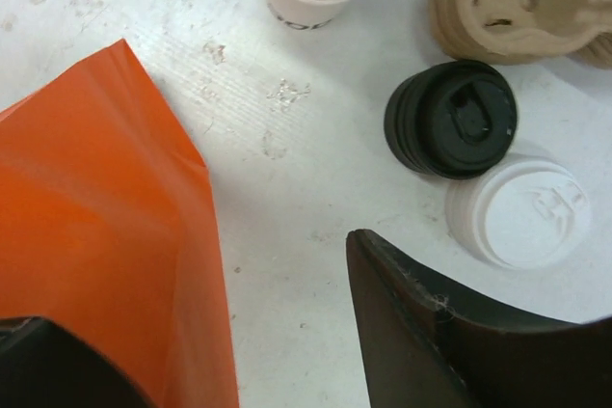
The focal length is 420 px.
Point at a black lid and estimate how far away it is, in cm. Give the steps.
Location: (453, 106)
Opposite edges: (452, 63), (452, 177)
Apparent size = 177 - 63 = 114 px
True size ≈ 8.5 cm
Depth = focal length · true size / apparent size = 420 · 8.5 / 114 = 31.3 cm
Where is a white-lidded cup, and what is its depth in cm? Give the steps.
Location: (518, 210)
Opposite edges: (495, 167), (545, 266)
Apparent size = √((545 - 495)² + (266 - 167)²) = 111 px
True size ≈ 8.7 cm
Depth = focal length · true size / apparent size = 420 · 8.7 / 111 = 32.9 cm
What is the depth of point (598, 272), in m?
0.383
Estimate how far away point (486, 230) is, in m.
0.315
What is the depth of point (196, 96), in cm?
35.5
